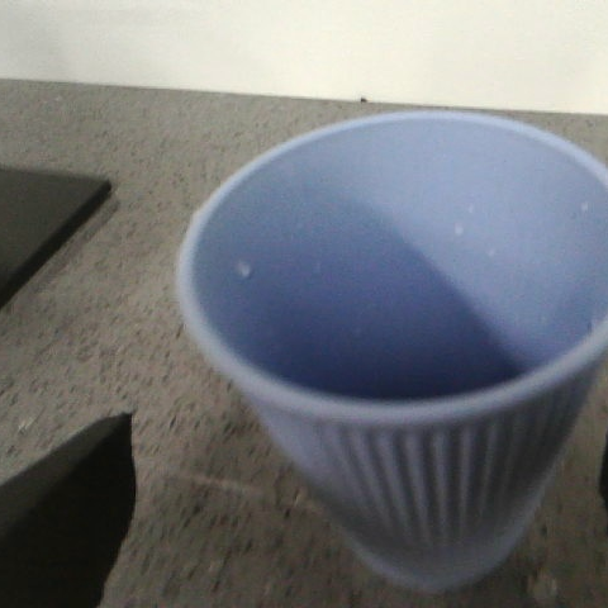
How far should the end effector advance along its axis to be level with the pale blue ribbed cup?
A. 12.4 in
B. 2.2 in
C. 3.9 in
D. 6.9 in

B. 2.2 in

To aim at the pale blue ribbed cup, where should the TCP go, across and up or down? Report lengths in inches.

0.4 in right, 0.6 in up

